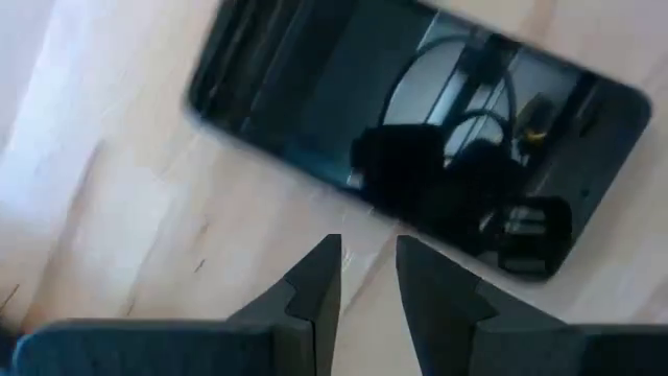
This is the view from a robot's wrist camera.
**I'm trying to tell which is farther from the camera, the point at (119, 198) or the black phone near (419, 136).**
I think the point at (119, 198).

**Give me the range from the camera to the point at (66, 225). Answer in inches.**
6.7 inches.

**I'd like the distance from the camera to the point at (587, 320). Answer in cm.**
About 13.8 centimeters.

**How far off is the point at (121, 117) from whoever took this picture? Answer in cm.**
15.9 centimeters from the camera.

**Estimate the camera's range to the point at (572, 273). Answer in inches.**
5.4 inches or so.

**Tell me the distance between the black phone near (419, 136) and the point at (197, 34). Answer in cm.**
It's about 10.7 centimeters.

